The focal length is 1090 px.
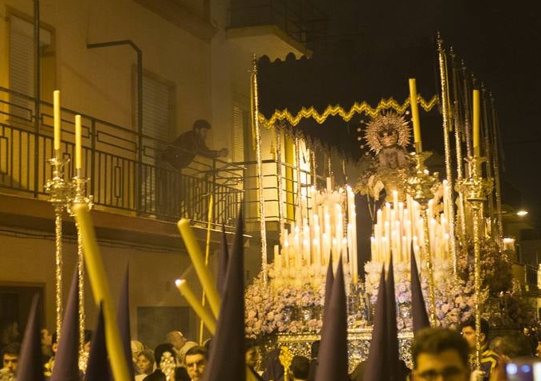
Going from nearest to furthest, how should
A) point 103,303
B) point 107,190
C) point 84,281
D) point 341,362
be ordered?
point 103,303 → point 341,362 → point 84,281 → point 107,190

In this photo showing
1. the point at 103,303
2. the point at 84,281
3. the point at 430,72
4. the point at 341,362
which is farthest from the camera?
the point at 430,72

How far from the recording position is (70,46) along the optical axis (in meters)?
16.8

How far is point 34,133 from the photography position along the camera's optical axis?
14.2 meters

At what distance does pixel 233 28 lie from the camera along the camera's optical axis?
2230cm

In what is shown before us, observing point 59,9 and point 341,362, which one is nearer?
point 341,362

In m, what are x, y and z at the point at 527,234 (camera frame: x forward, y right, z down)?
(73.68, 17.24, 2.98)

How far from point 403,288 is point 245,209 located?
9.87 m

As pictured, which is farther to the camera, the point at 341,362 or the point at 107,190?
the point at 107,190

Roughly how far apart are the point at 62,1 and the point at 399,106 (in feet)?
18.9

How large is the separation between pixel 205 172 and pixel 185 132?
3.70ft

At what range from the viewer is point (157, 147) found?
63.7ft

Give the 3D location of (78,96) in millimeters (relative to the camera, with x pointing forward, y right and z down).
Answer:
(16782, -2978, -1465)

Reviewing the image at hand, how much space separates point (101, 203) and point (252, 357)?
8.56m

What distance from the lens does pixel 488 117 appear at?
58.0 ft

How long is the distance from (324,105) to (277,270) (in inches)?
367

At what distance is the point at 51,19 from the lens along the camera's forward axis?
16.2m

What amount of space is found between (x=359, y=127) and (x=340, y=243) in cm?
736

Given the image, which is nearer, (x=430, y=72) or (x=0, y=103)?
(x=0, y=103)

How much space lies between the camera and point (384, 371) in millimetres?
4960

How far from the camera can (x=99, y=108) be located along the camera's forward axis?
17352 millimetres

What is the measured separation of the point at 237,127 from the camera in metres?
23.0

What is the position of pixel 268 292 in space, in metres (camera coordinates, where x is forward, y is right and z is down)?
(12.51, -0.03, 1.18)
